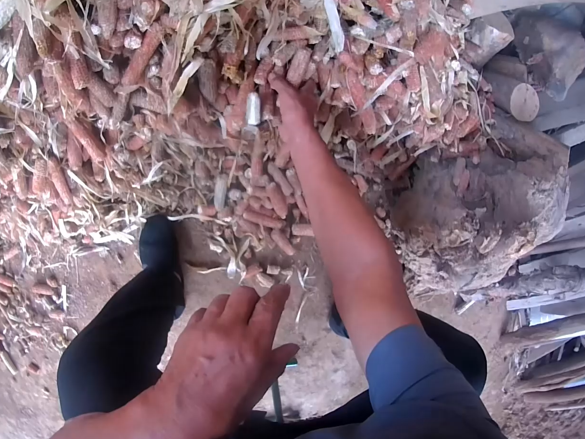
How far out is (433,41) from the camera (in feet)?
1.21

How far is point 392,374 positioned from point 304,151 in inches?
12.88

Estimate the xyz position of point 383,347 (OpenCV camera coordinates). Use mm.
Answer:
(93, 124, 259)

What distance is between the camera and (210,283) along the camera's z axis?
737 millimetres

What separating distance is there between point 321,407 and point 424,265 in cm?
58.1

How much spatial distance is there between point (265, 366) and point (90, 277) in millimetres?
689

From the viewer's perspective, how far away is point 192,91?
440 mm

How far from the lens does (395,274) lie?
33.0cm

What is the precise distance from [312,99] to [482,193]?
462 millimetres

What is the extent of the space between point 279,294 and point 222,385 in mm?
96

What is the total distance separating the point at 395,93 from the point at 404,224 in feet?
1.04

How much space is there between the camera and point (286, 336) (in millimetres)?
799

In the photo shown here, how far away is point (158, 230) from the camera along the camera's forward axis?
2.167ft

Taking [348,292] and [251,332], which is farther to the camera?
[348,292]

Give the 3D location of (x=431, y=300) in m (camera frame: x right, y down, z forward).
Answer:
(0.493, 0.279, 0.923)

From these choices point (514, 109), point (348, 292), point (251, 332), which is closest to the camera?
point (251, 332)

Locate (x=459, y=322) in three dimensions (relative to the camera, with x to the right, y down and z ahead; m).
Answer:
(0.653, 0.386, 0.946)

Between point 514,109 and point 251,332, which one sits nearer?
point 251,332

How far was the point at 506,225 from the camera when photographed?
54.2cm

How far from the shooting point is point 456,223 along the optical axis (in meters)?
0.55

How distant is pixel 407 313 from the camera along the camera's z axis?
28.8cm

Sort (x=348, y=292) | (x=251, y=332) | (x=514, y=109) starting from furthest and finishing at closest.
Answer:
(x=514, y=109), (x=348, y=292), (x=251, y=332)
